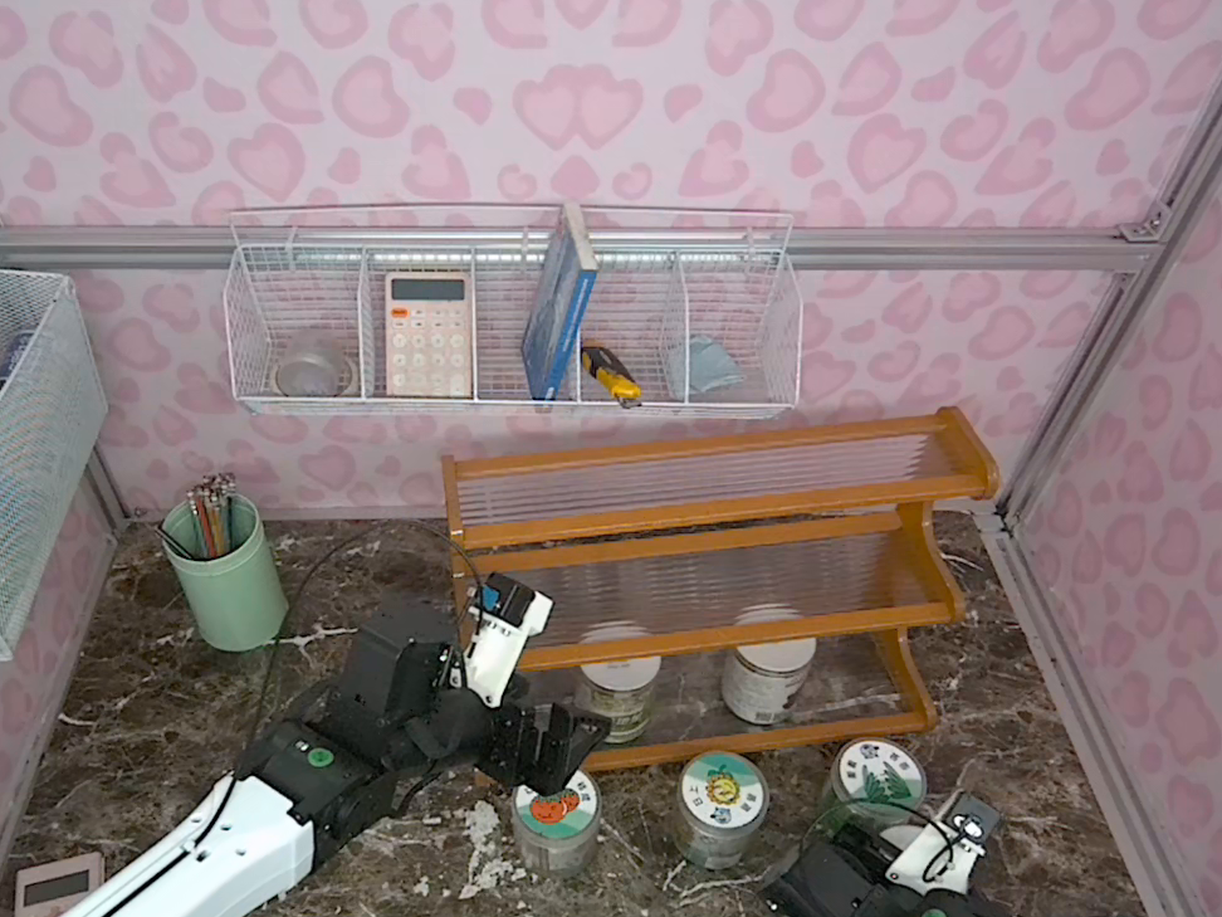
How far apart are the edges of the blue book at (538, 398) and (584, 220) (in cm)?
18.1
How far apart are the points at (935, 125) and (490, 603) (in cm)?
66.1
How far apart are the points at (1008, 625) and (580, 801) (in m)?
0.593
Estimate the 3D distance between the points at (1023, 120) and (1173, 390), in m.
0.329
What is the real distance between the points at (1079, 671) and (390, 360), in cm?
87.7
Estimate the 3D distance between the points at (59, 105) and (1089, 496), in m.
1.196
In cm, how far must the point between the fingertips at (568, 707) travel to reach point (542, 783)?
10.1
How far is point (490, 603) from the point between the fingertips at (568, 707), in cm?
14.3
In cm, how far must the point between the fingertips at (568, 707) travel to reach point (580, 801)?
14.3
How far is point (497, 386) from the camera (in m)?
1.009
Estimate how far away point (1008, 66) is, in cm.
86.3
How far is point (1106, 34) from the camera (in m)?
0.840
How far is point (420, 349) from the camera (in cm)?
96.2
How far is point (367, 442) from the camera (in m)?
1.187
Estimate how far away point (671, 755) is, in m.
0.981
